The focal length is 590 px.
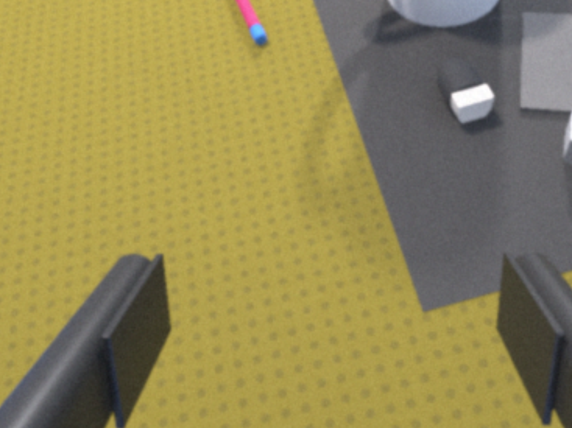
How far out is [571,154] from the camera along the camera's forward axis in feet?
0.899

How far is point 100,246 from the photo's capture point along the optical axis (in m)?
0.303

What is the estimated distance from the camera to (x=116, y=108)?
352 mm

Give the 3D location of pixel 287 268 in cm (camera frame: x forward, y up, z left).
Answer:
(27.8, -2.5, -0.1)

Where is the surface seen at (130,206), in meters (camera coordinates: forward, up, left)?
(0.313, 0.004, 0.079)

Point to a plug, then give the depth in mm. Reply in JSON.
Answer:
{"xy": [463, 89], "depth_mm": 293}

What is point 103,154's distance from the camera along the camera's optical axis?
13.16 inches

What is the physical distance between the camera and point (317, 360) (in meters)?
0.253

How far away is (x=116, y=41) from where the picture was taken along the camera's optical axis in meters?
0.383

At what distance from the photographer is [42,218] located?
31.8cm

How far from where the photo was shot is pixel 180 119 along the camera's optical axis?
339 millimetres
